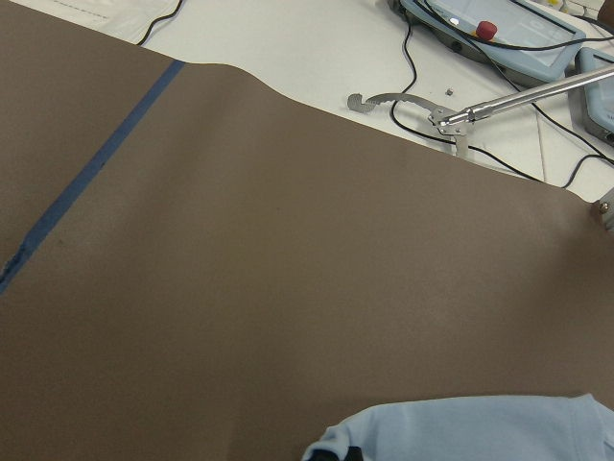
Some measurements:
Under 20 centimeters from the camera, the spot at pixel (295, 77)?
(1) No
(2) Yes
1

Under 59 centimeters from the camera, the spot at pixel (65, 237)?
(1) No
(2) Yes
2

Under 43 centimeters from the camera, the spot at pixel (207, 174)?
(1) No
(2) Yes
2

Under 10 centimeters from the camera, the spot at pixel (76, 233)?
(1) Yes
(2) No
2

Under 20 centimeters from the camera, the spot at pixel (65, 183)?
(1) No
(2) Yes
1

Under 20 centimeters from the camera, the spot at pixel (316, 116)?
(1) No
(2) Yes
1

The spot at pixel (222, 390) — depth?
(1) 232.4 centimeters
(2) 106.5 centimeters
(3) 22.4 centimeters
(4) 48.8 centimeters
3

